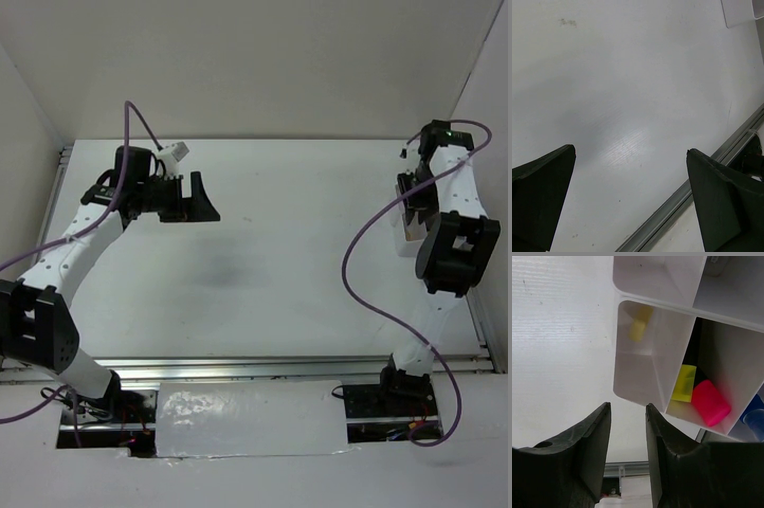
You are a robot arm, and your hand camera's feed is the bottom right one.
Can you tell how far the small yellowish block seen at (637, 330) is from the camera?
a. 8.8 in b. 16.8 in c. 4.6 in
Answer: a.
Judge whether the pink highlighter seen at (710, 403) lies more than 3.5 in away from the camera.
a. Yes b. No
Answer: a.
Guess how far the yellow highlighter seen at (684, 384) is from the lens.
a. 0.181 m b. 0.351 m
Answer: a.
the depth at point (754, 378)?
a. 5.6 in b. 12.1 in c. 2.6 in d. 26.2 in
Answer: a.
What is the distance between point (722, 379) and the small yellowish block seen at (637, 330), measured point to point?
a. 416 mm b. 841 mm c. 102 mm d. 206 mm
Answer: c.
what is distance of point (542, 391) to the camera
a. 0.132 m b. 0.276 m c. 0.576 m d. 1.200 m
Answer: b.
